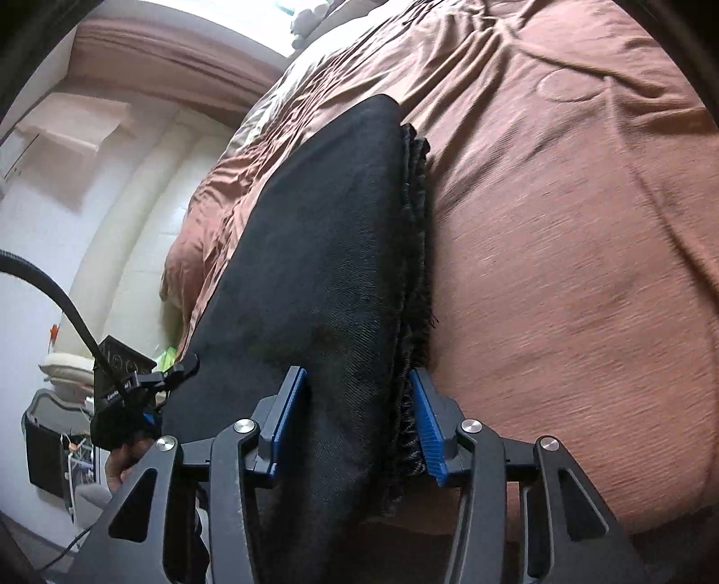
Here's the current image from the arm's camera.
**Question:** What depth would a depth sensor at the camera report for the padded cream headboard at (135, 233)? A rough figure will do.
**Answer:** 93 cm

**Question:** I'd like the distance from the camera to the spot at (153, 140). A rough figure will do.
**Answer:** 108 cm

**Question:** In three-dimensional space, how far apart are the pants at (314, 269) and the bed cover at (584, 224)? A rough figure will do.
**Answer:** 13 cm

